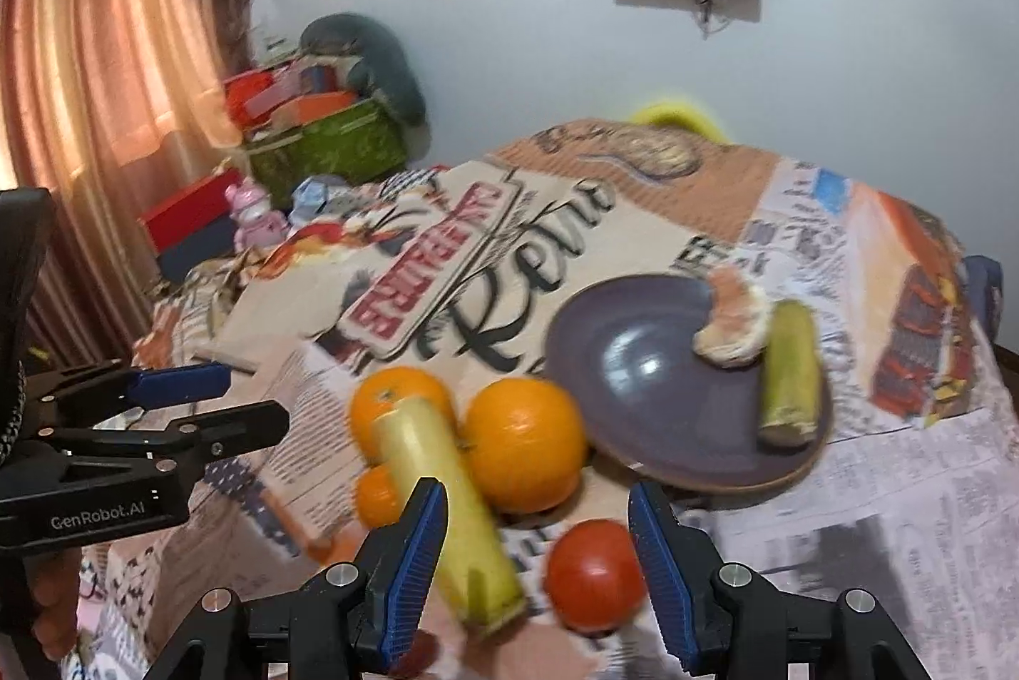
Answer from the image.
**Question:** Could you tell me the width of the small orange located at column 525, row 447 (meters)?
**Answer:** 0.055

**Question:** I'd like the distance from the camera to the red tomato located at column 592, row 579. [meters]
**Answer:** 0.157

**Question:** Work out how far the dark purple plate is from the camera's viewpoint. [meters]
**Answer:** 0.255

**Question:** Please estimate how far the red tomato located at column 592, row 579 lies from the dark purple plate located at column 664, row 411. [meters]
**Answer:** 0.127

